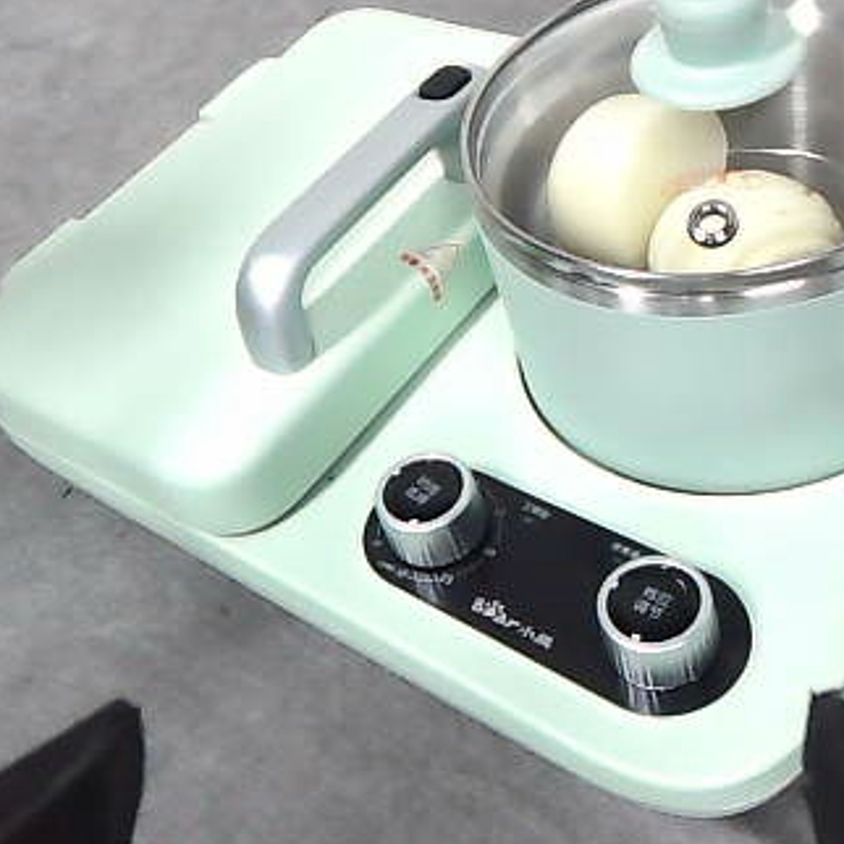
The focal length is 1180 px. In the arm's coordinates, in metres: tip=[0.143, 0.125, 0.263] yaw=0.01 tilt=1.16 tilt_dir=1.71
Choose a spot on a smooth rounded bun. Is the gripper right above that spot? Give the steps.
Smooth rounded bun: pixel (633, 171)
Spot straight below the gripper: below the picture
Gap right in the picture ~ 0.022 m
Gap up in the picture ~ 0.264 m
Picture right, in the arm's axes = (cos(yaw), sin(yaw)) = (cos(0.01), sin(0.01)) = (1.000, 0.010)
Picture up, in the arm's axes = (-sin(yaw), cos(yaw)) = (-0.010, 1.000)
Move = gap right * picture right + gap up * picture up = 0.022 * (1.000, 0.010) + 0.264 * (-0.010, 1.000) = (0.019, 0.264) m
Goal = tip + move = (0.143, 0.125) + (0.019, 0.264) = (0.162, 0.389) m
Length of the move = sqrt(0.019**2 + 0.264**2) = 0.265 m
Lined up (within 0.02 m)? 0.265 >= 0.02, so no
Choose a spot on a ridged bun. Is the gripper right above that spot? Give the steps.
Ridged bun: pixel (745, 221)
Spot straight below the gripper: below the picture
Gap right in the picture ~ 0.051 m
Gap up in the picture ~ 0.228 m
Picture right, in the arm's axes = (cos(yaw), sin(yaw)) = (cos(0.01), sin(0.01)) = (1.000, 0.010)
Picture up, in the arm's axes = (-sin(yaw), cos(yaw)) = (-0.010, 1.000)
Move = gap right * picture right + gap up * picture up = 0.051 * (1.000, 0.010) + 0.228 * (-0.010, 1.000) = (0.049, 0.229) m
Goal = tip + move = (0.143, 0.125) + (0.049, 0.229) = (0.192, 0.354) m
Length of the move = sqrt(0.049**2 + 0.229**2) = 0.234 m
Lined up (within 0.02 m)? 0.234 >= 0.02, so no
